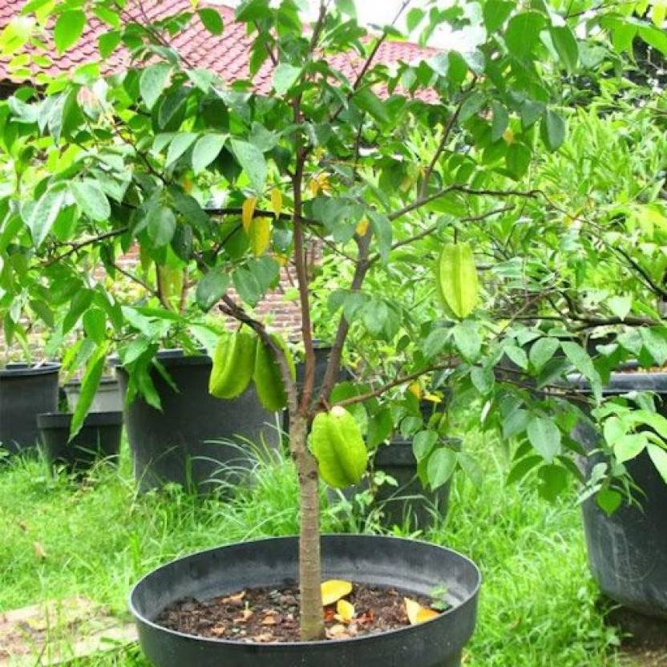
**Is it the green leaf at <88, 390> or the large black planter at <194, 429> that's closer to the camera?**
The green leaf

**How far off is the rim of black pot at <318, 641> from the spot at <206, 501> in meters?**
~2.04 m

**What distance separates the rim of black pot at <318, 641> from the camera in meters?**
~2.00 m

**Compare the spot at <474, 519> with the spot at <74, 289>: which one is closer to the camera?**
The spot at <74, 289>

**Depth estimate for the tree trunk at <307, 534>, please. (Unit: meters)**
~2.16 m

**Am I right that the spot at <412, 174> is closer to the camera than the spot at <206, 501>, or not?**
Yes

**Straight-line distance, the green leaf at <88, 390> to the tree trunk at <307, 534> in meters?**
~0.41 m

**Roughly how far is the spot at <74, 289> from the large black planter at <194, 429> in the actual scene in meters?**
~2.07 m

